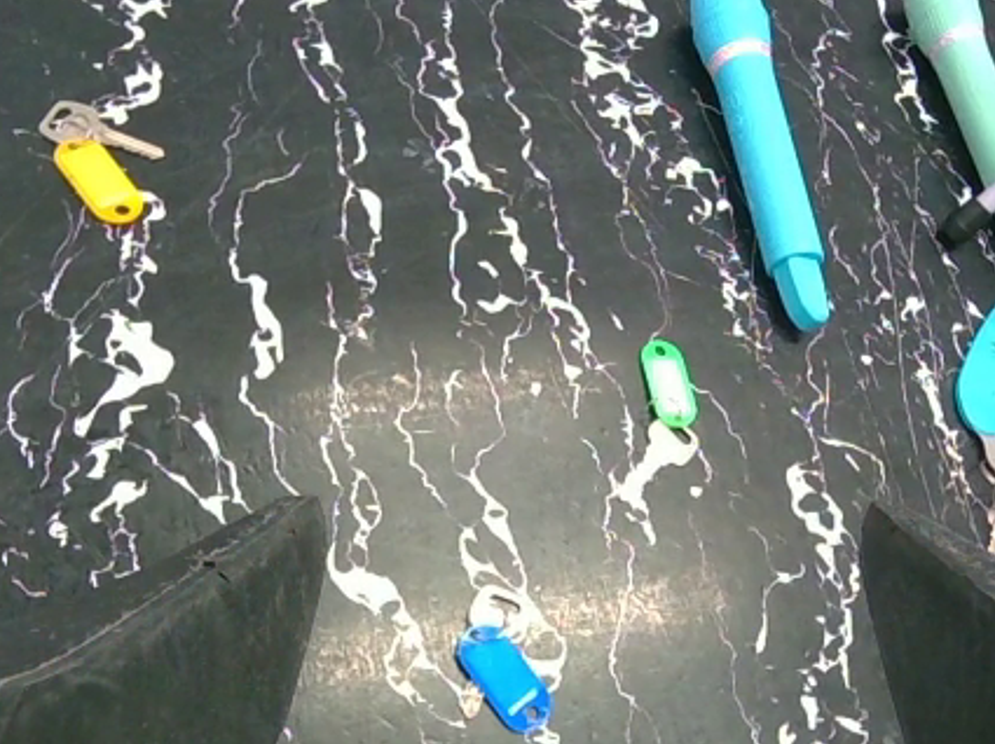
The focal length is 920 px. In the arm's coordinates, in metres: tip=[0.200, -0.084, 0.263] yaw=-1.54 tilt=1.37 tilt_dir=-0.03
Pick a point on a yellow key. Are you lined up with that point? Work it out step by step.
Yellow key: at (87, 162)
Where the gripper would land if it went straight down: (406, 736)
Gap right in the picture ≈ -0.171 m
Gap up in the picture ≈ 0.239 m
Picture right, in the arm's axes = (cos(yaw), sin(yaw)) = (cos(-1.54), sin(-1.54)) = (0.031, -1.000)
Picture up, in the arm's axes = (-sin(yaw), cos(yaw)) = (1.000, 0.031)
Move = gap right × picture right + gap up × picture up = -0.171 × (0.031, -1.000) + 0.239 × (1.000, 0.031) = (0.234, 0.178) m
Target = tip + move = (0.200, -0.084) + (0.234, 0.178) = (0.434, 0.094) m
Length of the move = √(0.234² + 0.178²) = 0.294 m
Lined up (within 0.02 m)? 0.294 ≥ 0.02, so no
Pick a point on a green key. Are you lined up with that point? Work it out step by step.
Green key: at (663, 368)
Where the gripper would land if it went straight down: (406, 736)
Gap right in the picture ≈ 0.107 m
Gap up in the picture ≈ 0.178 m
Picture right, in the arm's axes = (cos(yaw), sin(yaw)) = (cos(-1.54), sin(-1.54)) = (0.031, -1.000)
Picture up, in the arm's axes = (-sin(yaw), cos(yaw)) = (1.000, 0.031)
Move = gap right × picture right + gap up × picture up = 0.107 × (0.031, -1.000) + 0.178 × (1.000, 0.031) = (0.181, -0.101) m
Target = tip + move = (0.200, -0.084) + (0.181, -0.101) = (0.381, -0.185) m
Length of the move = √(0.181² + (-0.101)²) = 0.207 m
Lined up (within 0.02 m)? 0.207 ≥ 0.02, so no
